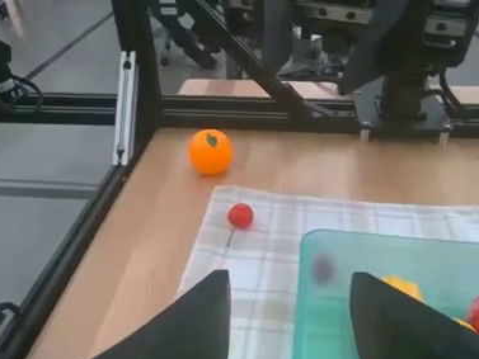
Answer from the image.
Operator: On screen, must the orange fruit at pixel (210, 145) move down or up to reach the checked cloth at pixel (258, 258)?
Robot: Down
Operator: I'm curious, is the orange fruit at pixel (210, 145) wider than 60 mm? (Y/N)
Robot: N
